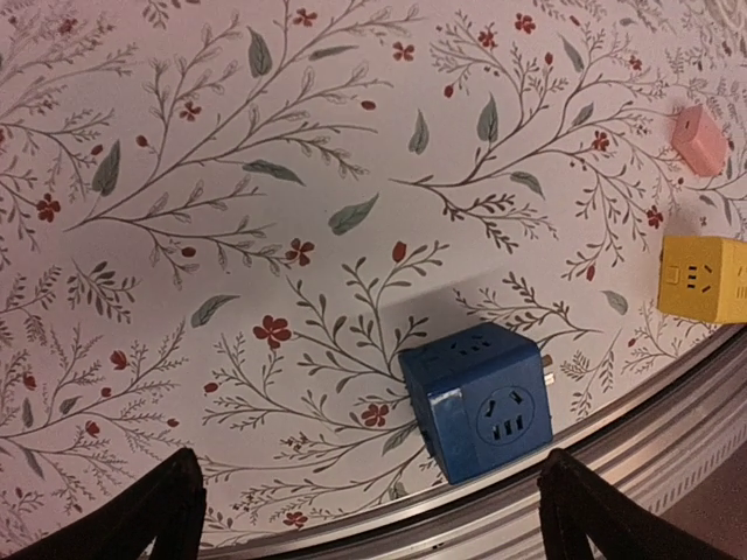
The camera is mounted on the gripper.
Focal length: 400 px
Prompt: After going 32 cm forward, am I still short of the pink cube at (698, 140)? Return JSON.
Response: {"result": false}

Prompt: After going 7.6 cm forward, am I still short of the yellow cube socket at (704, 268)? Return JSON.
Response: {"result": true}

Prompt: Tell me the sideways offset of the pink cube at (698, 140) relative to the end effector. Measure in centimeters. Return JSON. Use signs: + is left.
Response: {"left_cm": -24.7}

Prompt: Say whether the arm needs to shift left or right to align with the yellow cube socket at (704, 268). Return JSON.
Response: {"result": "right"}

